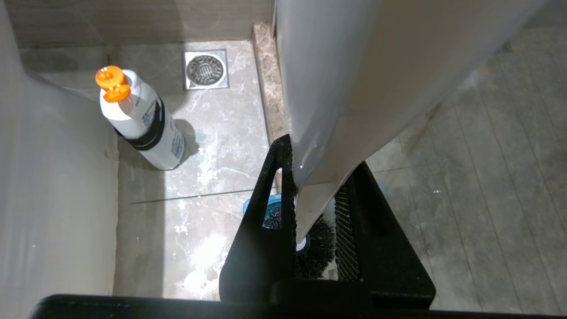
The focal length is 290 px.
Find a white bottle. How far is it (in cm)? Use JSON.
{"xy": [134, 111], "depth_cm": 36.9}
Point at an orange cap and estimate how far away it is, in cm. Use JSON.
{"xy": [111, 80], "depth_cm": 33.6}
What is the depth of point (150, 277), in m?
0.514
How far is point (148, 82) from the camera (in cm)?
62.8
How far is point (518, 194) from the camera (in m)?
0.634
